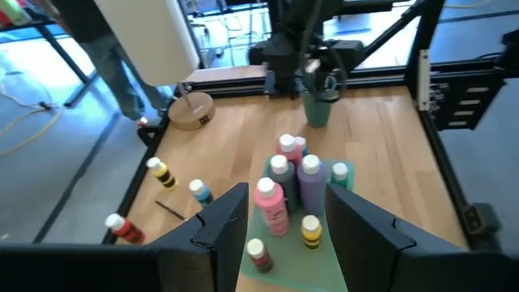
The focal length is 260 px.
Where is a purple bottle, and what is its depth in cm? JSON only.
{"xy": [312, 178], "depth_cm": 44.4}
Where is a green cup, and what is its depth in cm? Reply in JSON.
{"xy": [318, 109], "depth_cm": 64.6}
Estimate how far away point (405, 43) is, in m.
0.873
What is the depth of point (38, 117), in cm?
253.4
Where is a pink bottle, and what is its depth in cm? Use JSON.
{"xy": [269, 198], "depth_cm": 43.4}
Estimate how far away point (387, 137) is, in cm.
64.3
